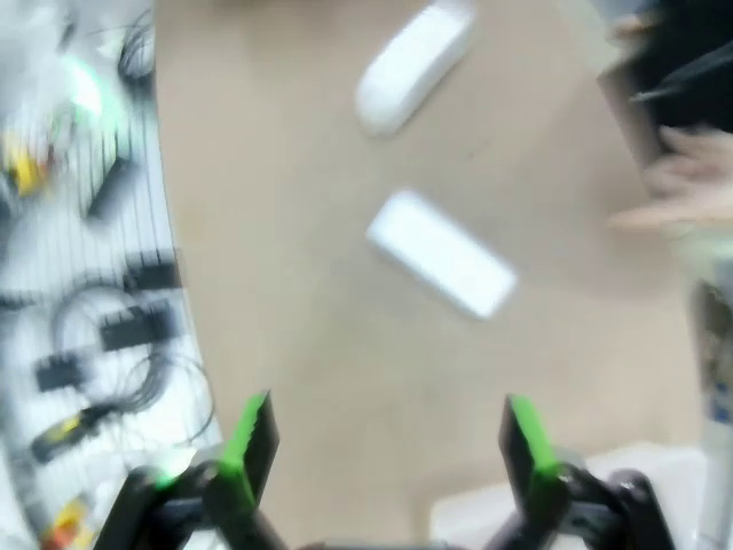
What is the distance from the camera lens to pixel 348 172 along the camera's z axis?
44.5 centimetres

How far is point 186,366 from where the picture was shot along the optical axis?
0.569m

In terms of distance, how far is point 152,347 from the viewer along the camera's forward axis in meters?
0.560

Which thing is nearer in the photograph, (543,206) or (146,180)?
(543,206)

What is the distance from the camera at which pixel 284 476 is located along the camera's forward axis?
16.49 inches

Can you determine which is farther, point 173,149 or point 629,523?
point 173,149

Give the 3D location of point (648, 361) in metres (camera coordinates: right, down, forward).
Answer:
(0.347, 0.095, 0.423)

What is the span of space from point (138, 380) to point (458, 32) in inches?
25.23

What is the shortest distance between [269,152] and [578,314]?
1.299 feet

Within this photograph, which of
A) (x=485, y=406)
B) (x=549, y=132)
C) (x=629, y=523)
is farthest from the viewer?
(x=549, y=132)

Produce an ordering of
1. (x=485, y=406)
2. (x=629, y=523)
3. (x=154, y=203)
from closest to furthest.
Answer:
1. (x=629, y=523)
2. (x=485, y=406)
3. (x=154, y=203)

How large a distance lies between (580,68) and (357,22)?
0.305m

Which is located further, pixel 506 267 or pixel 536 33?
pixel 536 33

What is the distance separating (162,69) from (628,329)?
683 millimetres

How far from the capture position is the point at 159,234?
1.920ft

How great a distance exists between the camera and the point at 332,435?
422 mm

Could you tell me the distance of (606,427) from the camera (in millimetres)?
418

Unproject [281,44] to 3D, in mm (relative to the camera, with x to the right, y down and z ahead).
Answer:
(-109, -307, 463)

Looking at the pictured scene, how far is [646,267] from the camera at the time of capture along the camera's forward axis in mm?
433

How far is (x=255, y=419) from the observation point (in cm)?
11.8

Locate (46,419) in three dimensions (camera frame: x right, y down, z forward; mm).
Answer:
(-572, 242, 556)

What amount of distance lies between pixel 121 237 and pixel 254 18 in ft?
1.281

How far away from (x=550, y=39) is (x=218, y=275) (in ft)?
1.738
